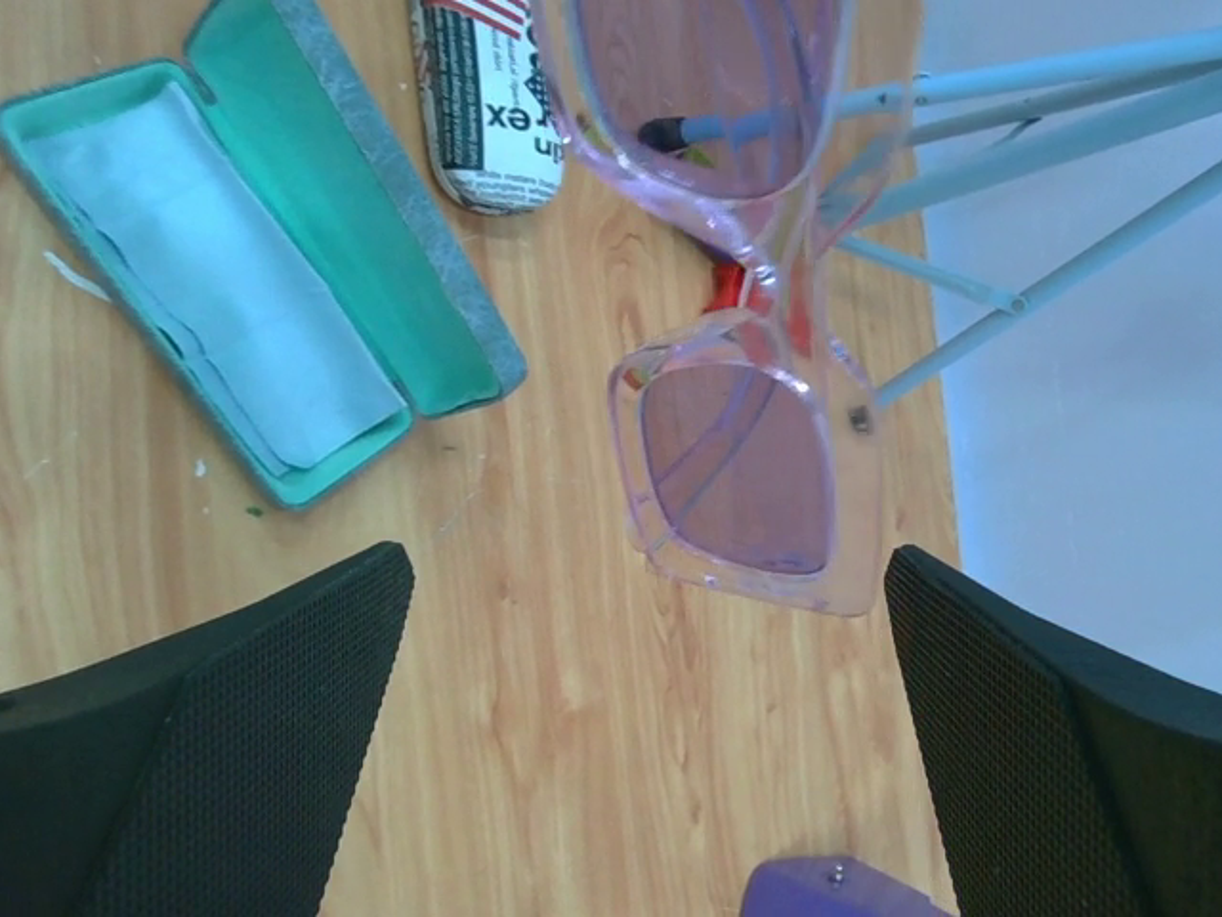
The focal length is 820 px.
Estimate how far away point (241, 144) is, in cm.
30.5
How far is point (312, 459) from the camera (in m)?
0.326
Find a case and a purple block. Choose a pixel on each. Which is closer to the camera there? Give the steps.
Case: at (264, 75), depth: about 27.8 cm
Purple block: at (827, 883), depth: about 48.5 cm
Comparison: 27.8 < 48.5
Closer to the camera: case
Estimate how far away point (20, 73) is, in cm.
27.6
